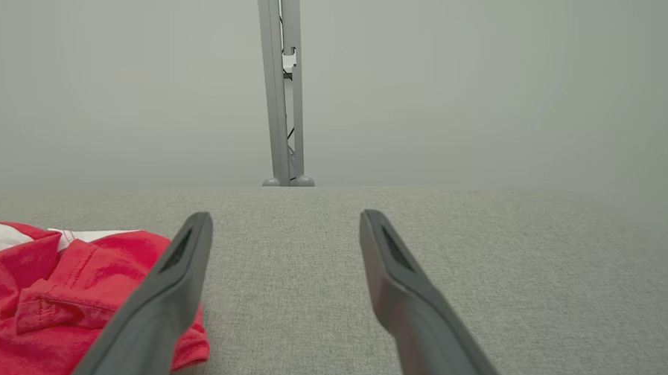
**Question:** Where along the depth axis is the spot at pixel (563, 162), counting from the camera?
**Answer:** Around 784 mm.

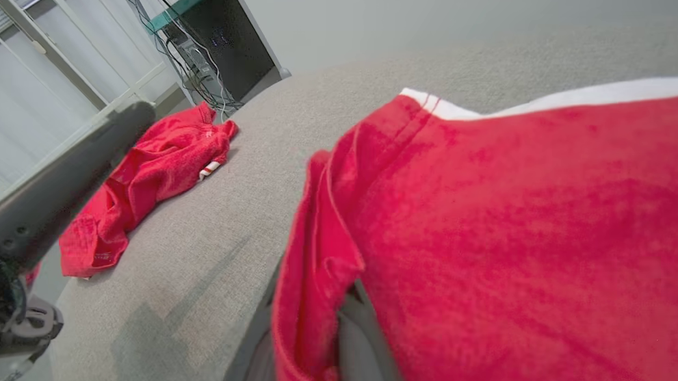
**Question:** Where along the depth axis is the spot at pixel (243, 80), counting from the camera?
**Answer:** Around 1864 mm.

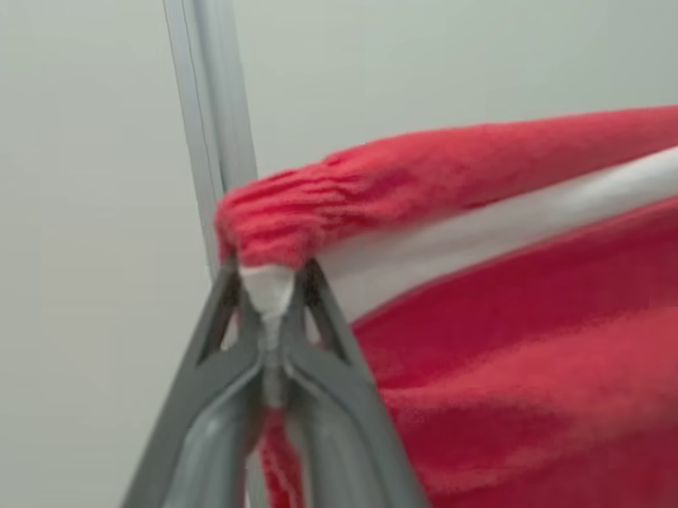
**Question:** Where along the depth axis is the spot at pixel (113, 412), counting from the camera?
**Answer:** Around 575 mm.

